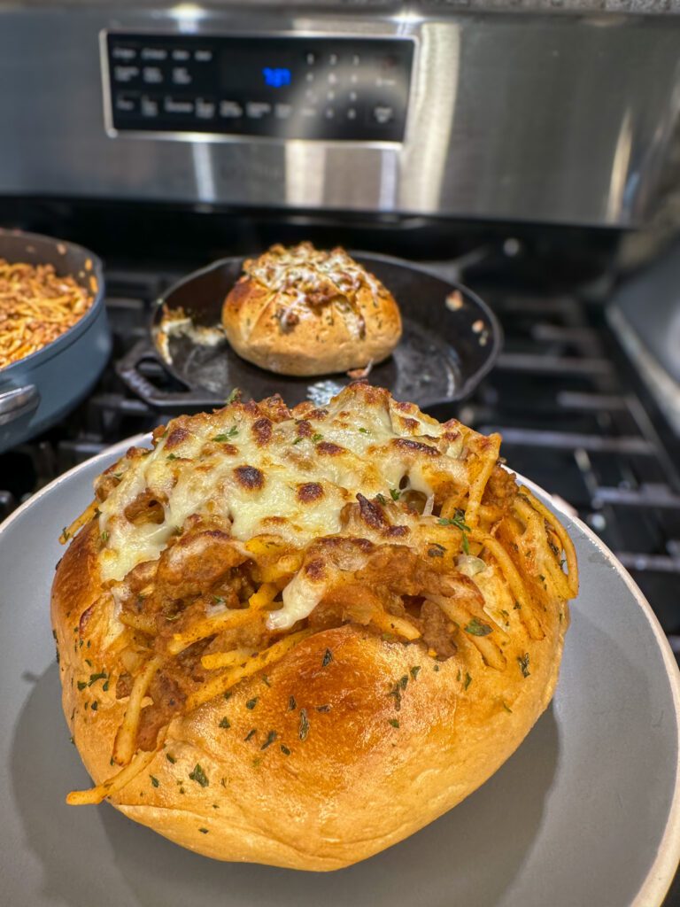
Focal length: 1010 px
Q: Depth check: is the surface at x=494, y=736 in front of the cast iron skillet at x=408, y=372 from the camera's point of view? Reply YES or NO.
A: YES
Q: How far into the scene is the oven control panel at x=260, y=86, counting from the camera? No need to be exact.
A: 80 cm
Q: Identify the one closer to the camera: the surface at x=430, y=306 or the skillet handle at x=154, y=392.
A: The skillet handle at x=154, y=392
